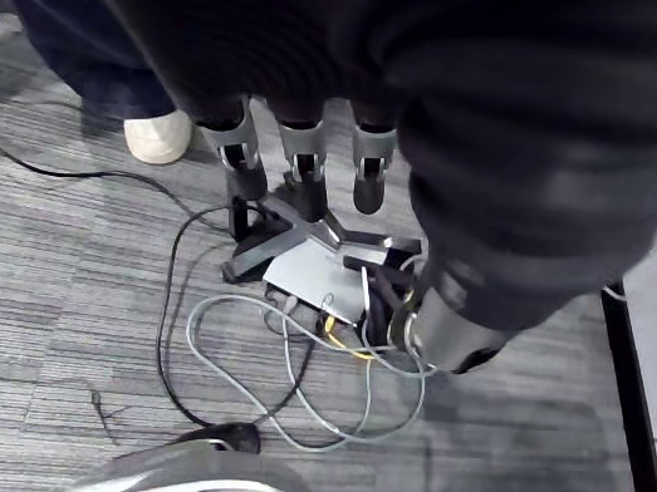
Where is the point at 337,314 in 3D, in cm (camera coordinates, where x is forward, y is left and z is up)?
(62.1, -1.5, -11.4)

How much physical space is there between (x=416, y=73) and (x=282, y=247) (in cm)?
56.4

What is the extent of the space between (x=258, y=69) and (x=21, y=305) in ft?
2.048

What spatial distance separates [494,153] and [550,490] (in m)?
0.792

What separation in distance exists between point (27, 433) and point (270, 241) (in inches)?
15.84

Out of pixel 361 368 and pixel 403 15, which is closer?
pixel 403 15

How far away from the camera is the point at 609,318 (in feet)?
2.543

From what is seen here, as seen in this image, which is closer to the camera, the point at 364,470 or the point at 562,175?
the point at 562,175

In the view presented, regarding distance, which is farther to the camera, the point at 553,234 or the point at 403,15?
the point at 553,234

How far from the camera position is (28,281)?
1.866ft

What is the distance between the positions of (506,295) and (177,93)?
4.92 inches

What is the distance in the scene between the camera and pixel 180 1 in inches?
3.19

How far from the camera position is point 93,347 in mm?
556

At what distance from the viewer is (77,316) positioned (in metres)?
0.565

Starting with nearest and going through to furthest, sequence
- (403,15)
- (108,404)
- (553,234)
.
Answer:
(403,15), (553,234), (108,404)

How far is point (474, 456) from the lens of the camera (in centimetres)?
62.1

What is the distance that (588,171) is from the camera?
0.076 meters

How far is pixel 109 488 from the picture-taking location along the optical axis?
245 millimetres

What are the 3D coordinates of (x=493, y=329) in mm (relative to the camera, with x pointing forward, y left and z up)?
(166, -75, -38)

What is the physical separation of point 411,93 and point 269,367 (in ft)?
1.857

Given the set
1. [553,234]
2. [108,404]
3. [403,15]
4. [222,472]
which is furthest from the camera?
[108,404]

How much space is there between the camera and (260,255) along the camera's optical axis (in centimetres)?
61.4

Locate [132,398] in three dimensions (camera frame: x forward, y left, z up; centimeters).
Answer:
(54.1, 27.0, -21.3)
